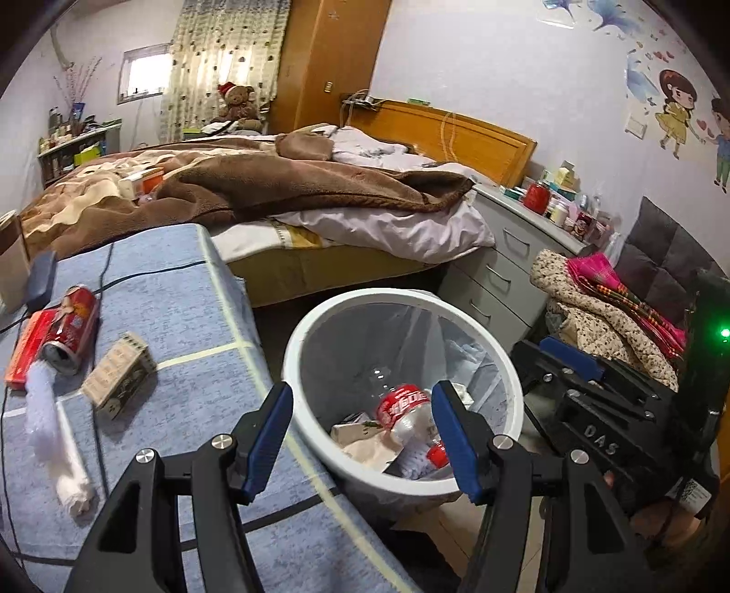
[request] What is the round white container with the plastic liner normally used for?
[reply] Collecting rubbish
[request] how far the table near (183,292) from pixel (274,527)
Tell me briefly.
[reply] The real-world distance between the table near (183,292) and pixel (274,527) is approximately 0.257 meters.
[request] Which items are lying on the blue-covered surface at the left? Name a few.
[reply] Red drink can, small box, red packet, white cloth-like item
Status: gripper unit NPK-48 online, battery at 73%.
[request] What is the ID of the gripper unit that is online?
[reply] NPK-48
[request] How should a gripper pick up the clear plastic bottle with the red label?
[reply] Gently, so it isn't crushed
